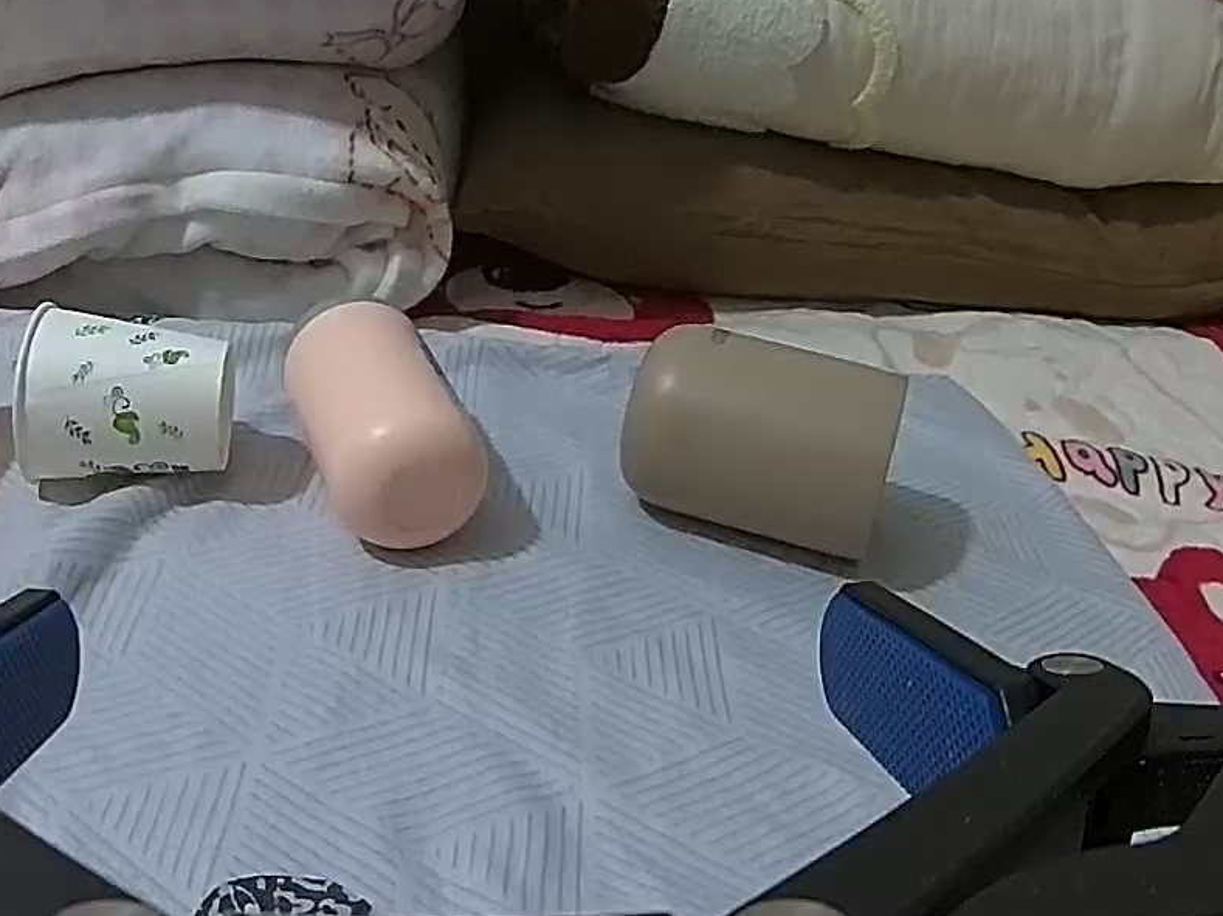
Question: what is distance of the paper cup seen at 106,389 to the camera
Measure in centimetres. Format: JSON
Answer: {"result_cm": 43}

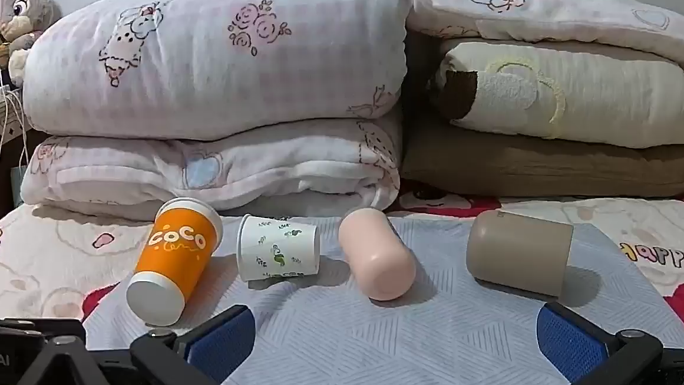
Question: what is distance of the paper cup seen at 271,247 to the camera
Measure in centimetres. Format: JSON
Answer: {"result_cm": 44}

